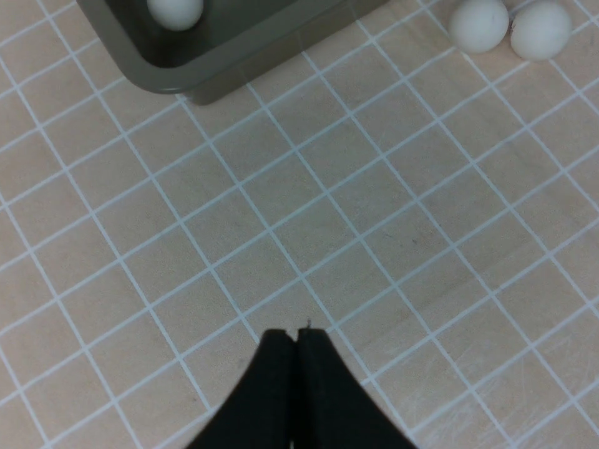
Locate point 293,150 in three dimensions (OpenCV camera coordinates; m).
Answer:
(-0.004, -0.052, 0.399)

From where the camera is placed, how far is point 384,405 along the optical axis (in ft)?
1.156

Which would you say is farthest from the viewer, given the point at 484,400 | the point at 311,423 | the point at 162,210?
the point at 162,210

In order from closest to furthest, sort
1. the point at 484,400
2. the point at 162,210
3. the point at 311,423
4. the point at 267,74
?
the point at 311,423 → the point at 484,400 → the point at 162,210 → the point at 267,74

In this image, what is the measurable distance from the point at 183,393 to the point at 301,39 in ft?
0.812

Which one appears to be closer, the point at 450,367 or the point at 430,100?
the point at 450,367

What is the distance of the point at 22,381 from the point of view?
1.170 ft

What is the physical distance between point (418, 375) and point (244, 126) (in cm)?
20.7

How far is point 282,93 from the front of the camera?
0.412 meters

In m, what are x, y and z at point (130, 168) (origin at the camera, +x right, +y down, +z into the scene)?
(-0.120, -0.040, 0.397)

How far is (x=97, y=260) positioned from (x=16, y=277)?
55 millimetres

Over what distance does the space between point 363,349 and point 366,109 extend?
0.170 meters

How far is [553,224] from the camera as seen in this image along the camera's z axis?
0.384m

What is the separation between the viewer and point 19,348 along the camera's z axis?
36.2 cm

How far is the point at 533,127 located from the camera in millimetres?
403

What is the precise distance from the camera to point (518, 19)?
395mm

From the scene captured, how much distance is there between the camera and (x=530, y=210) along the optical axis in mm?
386

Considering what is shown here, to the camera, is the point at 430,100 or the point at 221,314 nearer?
the point at 221,314

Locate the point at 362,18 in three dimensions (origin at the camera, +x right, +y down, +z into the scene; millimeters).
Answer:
(47, -155, 428)

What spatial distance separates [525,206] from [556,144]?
0.171 feet

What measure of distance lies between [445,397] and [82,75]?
13.37 inches

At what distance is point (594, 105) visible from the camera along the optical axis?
16.05 inches
